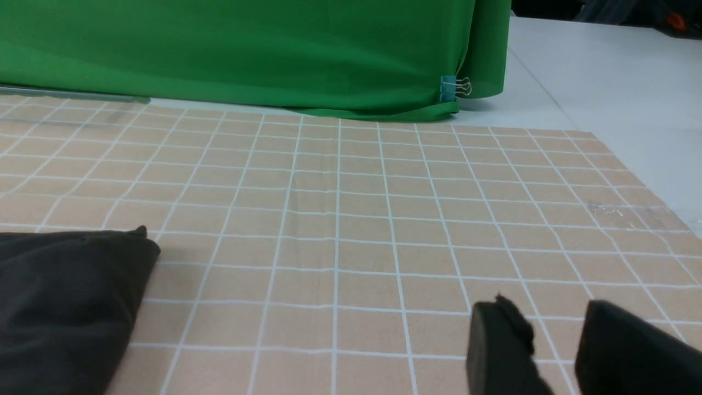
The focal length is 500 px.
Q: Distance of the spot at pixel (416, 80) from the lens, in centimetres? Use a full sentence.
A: In this image, the depth of the spot at pixel (416, 80) is roughly 62 centimetres.
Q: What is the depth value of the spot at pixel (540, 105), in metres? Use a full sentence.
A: The distance from the camera to the spot at pixel (540, 105) is 0.70 metres.
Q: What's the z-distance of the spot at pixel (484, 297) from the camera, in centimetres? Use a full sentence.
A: The camera sees the spot at pixel (484, 297) at a depth of 36 centimetres.
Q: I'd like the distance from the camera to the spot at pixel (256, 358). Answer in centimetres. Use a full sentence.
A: The camera sees the spot at pixel (256, 358) at a depth of 30 centimetres.
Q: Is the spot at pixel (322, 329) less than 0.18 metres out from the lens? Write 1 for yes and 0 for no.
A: 0
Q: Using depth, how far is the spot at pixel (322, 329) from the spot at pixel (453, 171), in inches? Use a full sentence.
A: Taking depth into account, the spot at pixel (322, 329) and the spot at pixel (453, 171) are 10 inches apart.
